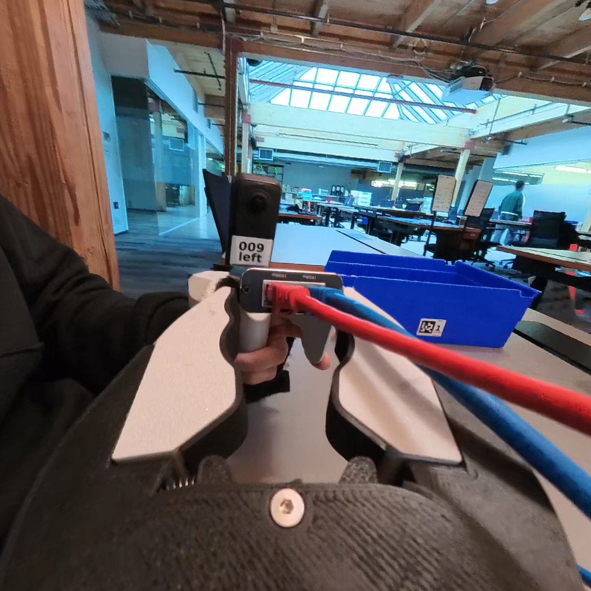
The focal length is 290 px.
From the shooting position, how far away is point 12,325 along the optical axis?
0.737 feet

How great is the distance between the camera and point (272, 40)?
4.432 m

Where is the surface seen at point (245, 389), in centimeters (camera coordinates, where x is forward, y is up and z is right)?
(24.6, -8.3, -4.4)

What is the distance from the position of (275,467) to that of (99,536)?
0.666 feet

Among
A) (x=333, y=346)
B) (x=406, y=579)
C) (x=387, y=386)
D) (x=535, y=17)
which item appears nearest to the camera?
(x=406, y=579)

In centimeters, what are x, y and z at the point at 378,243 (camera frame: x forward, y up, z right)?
(143.0, 25.1, 40.7)

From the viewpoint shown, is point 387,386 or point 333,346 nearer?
point 387,386

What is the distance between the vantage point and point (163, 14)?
163.85 inches

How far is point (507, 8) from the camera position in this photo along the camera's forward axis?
404.5 centimetres

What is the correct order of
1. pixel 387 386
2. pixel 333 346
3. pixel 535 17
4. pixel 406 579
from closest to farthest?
pixel 406 579
pixel 387 386
pixel 333 346
pixel 535 17

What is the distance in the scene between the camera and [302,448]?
0.791 ft

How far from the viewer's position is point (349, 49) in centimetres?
455.2

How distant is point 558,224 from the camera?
3746 mm

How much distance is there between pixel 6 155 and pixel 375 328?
878mm

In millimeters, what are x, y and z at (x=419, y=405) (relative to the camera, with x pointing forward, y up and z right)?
(73, -28, 31)

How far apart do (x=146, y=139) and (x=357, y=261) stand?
218.43 inches

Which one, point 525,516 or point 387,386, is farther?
point 387,386

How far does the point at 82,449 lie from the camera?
60 millimetres

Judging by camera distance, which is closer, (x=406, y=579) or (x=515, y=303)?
(x=406, y=579)

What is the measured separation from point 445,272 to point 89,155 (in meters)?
0.880

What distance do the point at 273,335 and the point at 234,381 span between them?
0.164 m

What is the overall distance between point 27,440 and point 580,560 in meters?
0.399

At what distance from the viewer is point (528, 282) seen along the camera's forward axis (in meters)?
4.124
